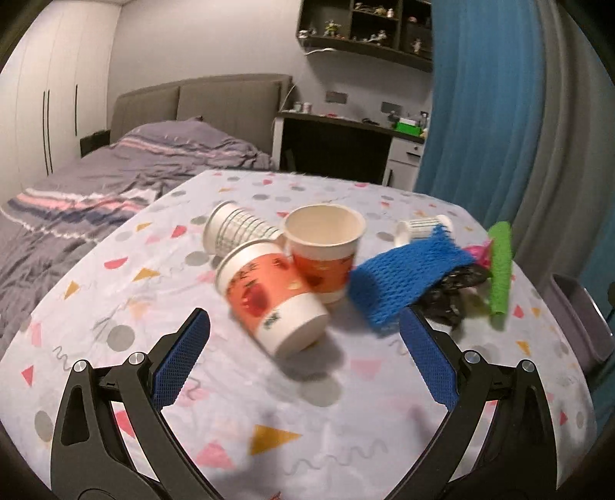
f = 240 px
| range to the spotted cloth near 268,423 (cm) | 13 |
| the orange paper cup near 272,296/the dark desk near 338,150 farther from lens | dark desk |
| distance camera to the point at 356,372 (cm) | 17 |
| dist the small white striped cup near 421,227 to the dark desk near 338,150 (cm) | 134 |
